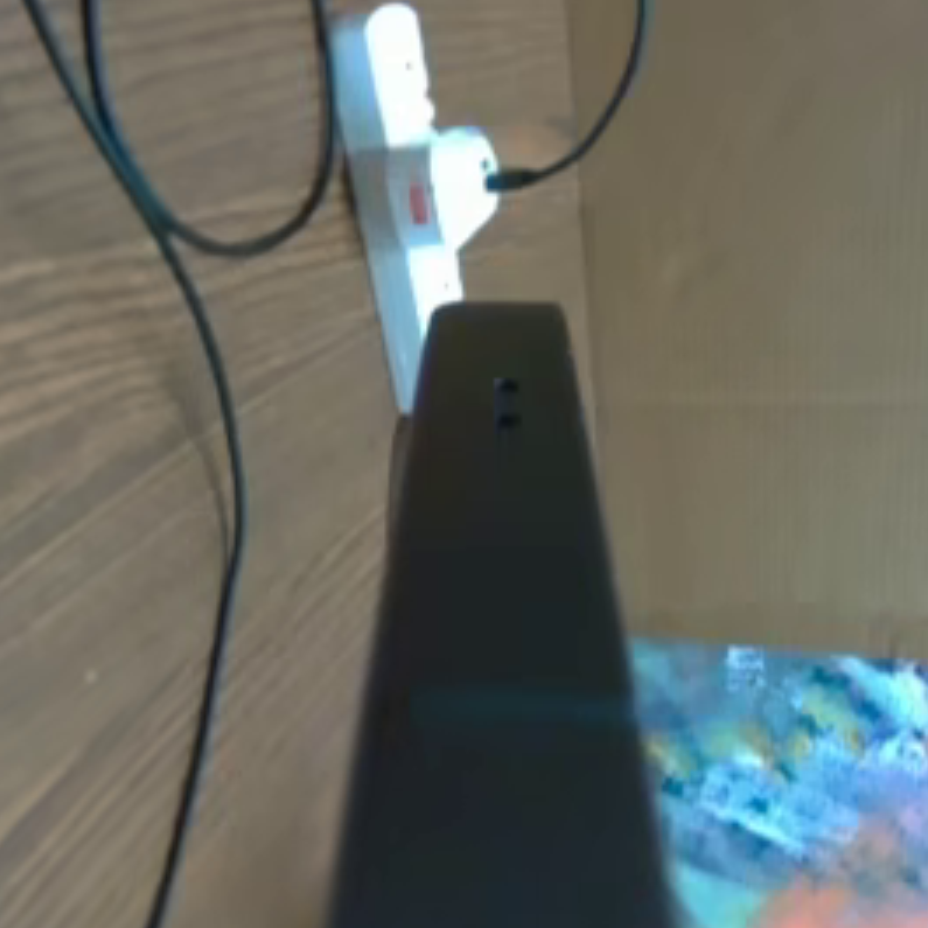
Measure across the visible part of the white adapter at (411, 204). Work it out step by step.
Actual size ≈ 6.4 cm
Edges: (357, 216), (488, 189)
Size in pixels = sqrt((488 - 357)^2 + (216 - 189)^2) = 134 px
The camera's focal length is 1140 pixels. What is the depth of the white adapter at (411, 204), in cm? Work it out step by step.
Depth = focal length * actual size / size in pixels = 1140 * 6.4 / 134 = 54.4 cm
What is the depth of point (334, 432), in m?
0.553
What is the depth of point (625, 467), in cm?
94.3
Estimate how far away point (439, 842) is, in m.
0.065
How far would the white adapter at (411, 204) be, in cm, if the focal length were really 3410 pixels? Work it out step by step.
Depth = focal length * actual size / size in pixels = 3410 * 6.4 / 134 = 162.9 cm
